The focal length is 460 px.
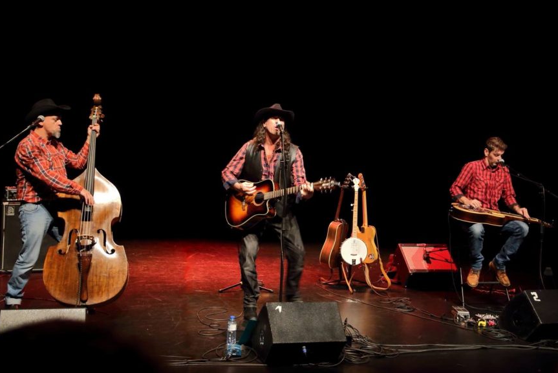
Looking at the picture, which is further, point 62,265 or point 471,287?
point 471,287

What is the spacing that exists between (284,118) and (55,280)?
2.60 metres

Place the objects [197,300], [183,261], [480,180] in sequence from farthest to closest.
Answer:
[183,261]
[480,180]
[197,300]

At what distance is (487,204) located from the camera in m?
6.11

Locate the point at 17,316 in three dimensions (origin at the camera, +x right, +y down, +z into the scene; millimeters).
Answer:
(-1740, 866, 3026)

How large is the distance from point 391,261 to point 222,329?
3.27 m

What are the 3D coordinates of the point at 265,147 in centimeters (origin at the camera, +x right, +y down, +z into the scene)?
(-14, -38, 459)

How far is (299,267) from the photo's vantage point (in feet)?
14.2

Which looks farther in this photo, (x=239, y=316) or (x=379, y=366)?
(x=239, y=316)

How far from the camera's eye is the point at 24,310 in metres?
3.06

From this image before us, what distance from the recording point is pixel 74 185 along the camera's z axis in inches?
160

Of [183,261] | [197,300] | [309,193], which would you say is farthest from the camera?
[183,261]

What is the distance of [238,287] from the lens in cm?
586

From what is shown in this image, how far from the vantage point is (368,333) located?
4.25m

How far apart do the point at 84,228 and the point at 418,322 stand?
3.36m

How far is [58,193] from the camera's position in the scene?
4146 millimetres

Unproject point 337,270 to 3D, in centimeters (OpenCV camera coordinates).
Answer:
(89, 128, 707)

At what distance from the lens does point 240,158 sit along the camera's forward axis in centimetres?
455

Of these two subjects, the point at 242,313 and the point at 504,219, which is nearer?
the point at 242,313

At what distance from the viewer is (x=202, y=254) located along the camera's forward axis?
810cm

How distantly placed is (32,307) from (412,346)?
3.77 meters

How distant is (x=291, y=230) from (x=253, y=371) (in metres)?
1.42

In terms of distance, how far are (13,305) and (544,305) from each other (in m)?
4.85
